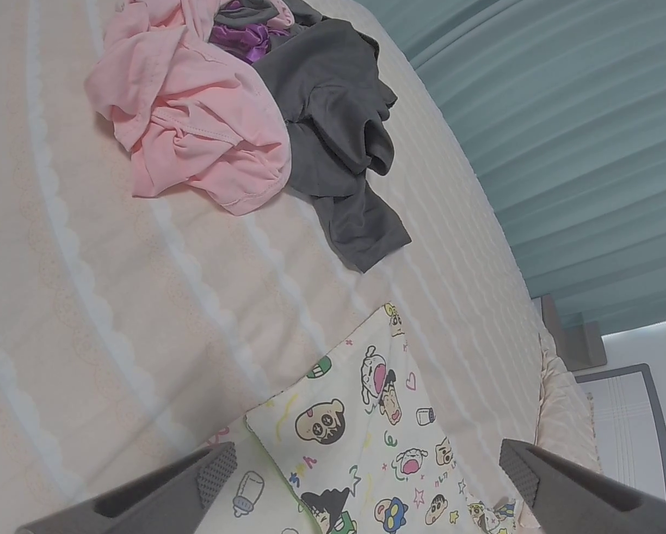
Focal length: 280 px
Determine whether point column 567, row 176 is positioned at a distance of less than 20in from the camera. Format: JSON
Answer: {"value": false}
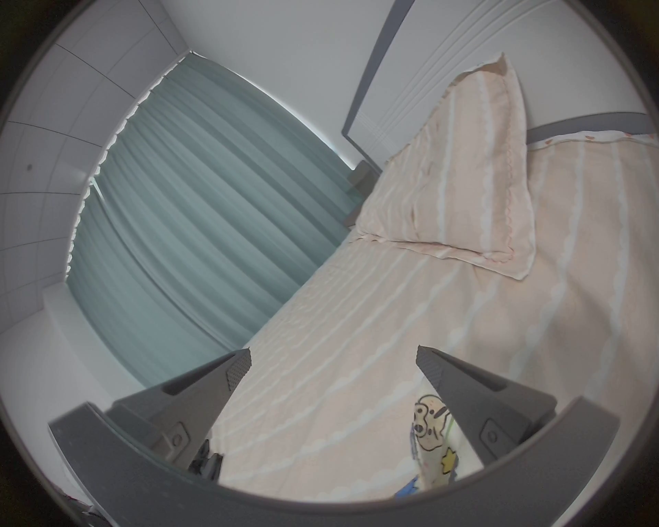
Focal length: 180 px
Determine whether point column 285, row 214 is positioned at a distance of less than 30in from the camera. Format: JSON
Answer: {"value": false}
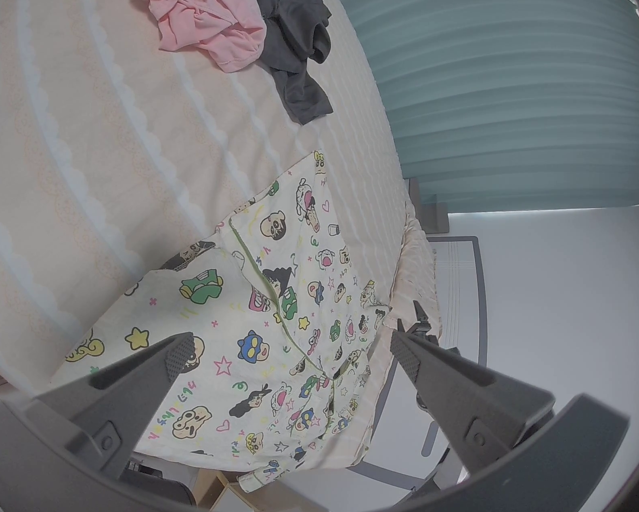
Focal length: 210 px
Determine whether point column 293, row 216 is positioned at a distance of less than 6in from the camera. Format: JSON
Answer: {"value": false}
